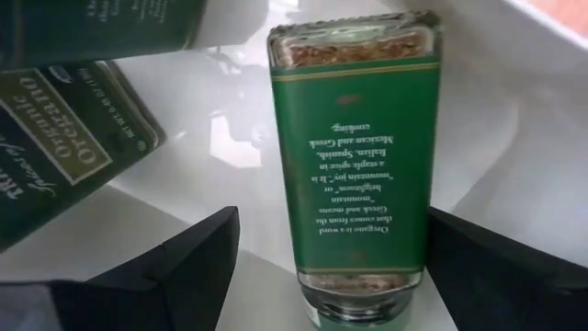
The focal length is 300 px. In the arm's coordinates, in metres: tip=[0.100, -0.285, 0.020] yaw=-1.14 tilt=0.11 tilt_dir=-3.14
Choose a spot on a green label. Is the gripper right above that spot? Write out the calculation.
Green label: at (356, 109)
Going straight down, the gripper lands at: (323, 220)
Offset right in the picture ~ 0.005 m
Offset up in the picture ~ 0.047 m
Picture right, in the arm's axes = (cos(yaw), sin(yaw)) = (cos(-1.14), sin(-1.14)) = (0.418, -0.909)
Picture up, in the arm's axes = (-sin(yaw), cos(yaw)) = (0.909, 0.418)
Move = offset right * picture right + offset up * picture up = 0.005 * (0.418, -0.909) + 0.047 * (0.909, 0.418) = (0.045, 0.015) m
New position = tip + move = (0.100, -0.285) + (0.045, 0.015) = (0.145, -0.270) m
Distance to move = sqrt(0.045**2 + 0.015**2) = 0.047 m
Lined up (within 0.02 m)? 0.047 >= 0.02, so no
